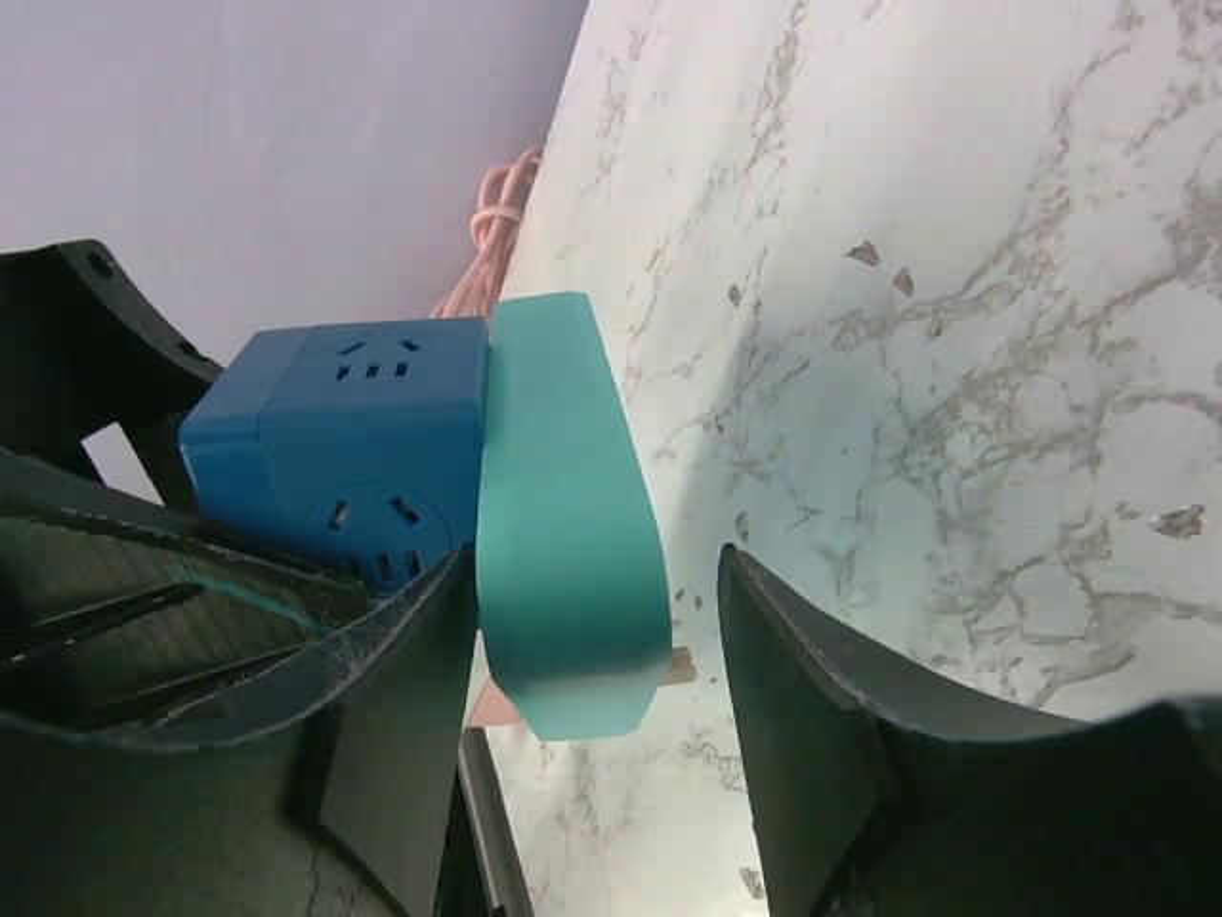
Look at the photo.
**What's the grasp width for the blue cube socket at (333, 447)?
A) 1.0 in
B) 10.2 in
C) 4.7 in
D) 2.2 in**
D

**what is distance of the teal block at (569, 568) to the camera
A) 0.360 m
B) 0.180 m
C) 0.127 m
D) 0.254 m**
C

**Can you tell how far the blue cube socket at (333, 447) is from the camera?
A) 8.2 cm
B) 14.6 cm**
B

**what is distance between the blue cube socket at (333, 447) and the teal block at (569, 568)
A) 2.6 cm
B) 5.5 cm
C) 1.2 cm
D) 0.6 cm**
B

